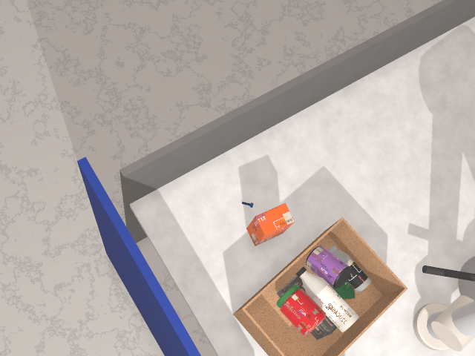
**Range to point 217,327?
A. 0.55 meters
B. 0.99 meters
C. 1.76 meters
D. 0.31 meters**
C

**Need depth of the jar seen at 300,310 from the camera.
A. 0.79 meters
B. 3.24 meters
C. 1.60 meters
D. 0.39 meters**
C

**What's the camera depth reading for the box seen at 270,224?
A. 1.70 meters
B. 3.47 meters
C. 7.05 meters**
A

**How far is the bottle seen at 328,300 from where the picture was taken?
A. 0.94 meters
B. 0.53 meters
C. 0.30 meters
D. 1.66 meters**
D

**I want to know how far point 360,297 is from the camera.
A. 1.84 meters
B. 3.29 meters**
A

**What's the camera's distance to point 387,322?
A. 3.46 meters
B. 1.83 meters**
B

